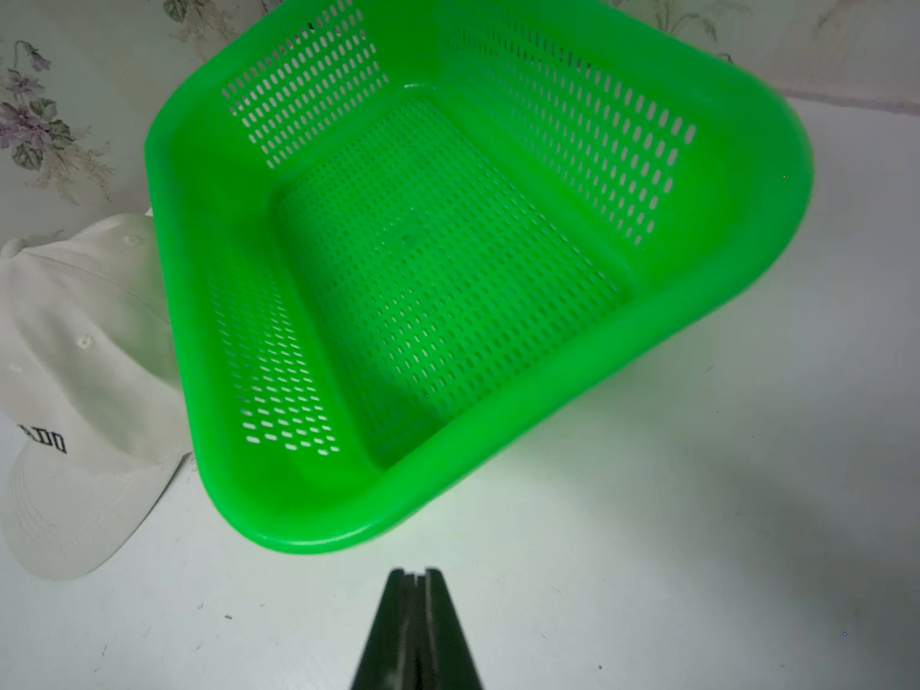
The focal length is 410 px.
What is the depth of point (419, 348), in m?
0.27
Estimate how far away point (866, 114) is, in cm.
23.8
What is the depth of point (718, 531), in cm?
18.4
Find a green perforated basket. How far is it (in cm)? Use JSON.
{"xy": [461, 194], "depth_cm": 30.8}
